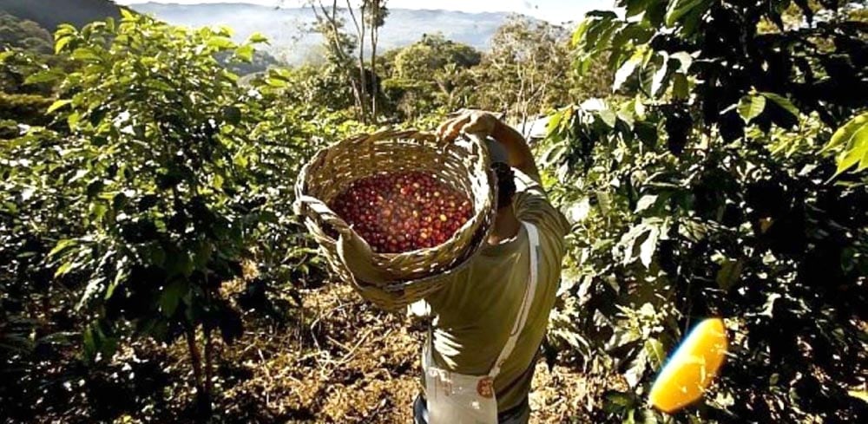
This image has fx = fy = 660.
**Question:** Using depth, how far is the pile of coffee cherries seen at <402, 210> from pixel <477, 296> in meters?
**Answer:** 0.33

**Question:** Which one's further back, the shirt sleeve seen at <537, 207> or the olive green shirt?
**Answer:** shirt sleeve

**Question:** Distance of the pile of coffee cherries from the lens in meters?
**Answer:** 1.71

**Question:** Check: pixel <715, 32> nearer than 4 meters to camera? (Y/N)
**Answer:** Y

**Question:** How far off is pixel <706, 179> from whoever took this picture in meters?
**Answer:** 1.83

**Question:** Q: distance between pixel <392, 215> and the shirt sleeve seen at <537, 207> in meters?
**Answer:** 0.40

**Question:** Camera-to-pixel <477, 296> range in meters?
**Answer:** 1.52

